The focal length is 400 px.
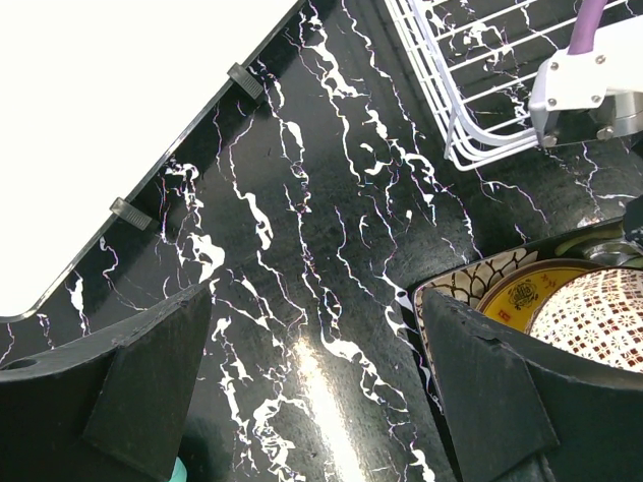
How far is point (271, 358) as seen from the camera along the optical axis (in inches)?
12.71

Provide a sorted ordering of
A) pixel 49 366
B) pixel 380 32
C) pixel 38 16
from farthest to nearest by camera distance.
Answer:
pixel 380 32 → pixel 38 16 → pixel 49 366

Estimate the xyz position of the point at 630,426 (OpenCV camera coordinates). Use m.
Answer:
(0.041, 0.025, 0.052)

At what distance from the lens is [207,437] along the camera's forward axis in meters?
0.319

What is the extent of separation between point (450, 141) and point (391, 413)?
21.1 cm

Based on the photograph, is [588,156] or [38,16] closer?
[38,16]

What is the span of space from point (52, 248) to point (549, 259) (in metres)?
0.379

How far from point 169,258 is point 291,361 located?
0.138m

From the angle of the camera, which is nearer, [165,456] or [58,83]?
[165,456]

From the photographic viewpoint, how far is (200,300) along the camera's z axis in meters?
0.135

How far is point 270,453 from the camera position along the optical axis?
0.312 meters

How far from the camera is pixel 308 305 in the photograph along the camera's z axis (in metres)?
0.326

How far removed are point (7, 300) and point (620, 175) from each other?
1.614 feet

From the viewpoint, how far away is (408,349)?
12.26 inches

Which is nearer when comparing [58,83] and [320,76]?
[58,83]

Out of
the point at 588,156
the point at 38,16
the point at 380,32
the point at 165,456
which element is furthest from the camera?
the point at 380,32

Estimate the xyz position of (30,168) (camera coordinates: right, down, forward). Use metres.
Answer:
(-0.218, -0.054, 0.295)

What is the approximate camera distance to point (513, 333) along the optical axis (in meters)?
0.099

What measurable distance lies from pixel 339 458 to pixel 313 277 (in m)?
0.143

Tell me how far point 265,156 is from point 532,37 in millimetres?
252

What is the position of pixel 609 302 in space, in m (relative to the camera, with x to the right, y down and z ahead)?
(0.159, 0.034, 0.216)

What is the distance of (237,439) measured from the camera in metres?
0.316

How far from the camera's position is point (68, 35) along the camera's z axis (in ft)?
0.944
